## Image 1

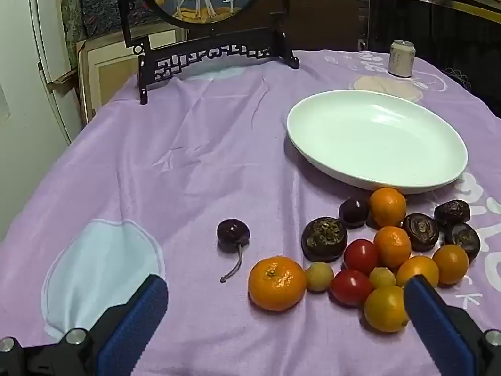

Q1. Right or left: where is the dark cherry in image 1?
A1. right

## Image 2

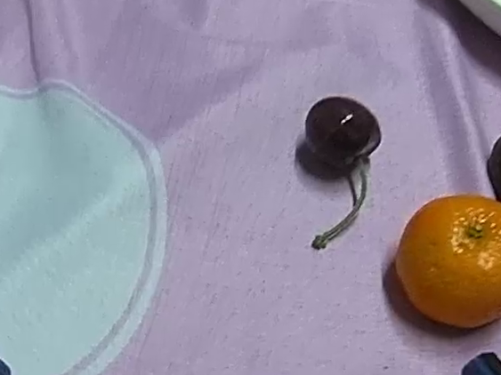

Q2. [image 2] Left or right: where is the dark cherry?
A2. right

